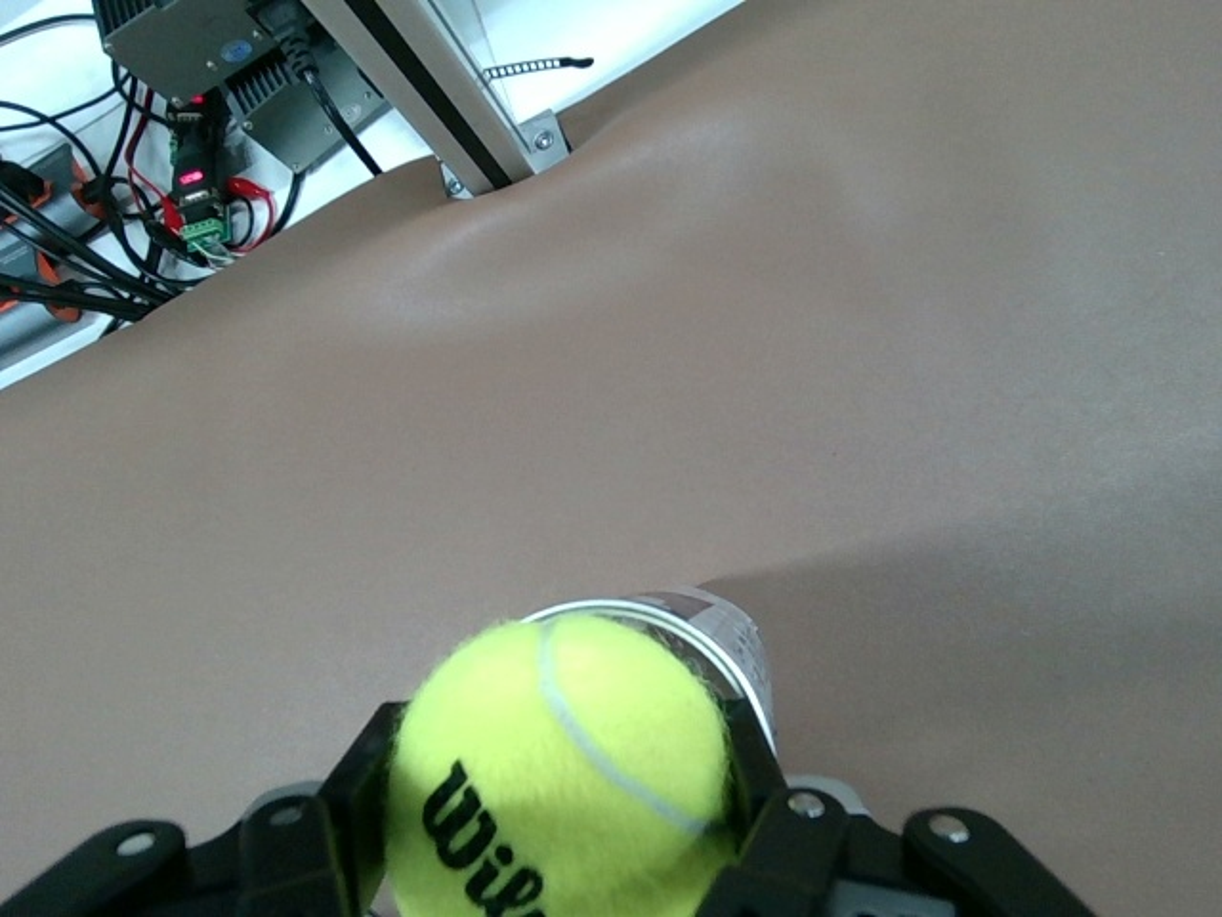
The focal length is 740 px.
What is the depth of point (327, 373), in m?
0.454
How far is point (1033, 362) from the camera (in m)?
0.342
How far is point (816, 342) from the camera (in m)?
0.373
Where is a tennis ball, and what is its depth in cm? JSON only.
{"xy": [558, 782], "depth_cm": 11.0}
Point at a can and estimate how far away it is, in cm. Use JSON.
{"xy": [697, 625], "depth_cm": 17.9}
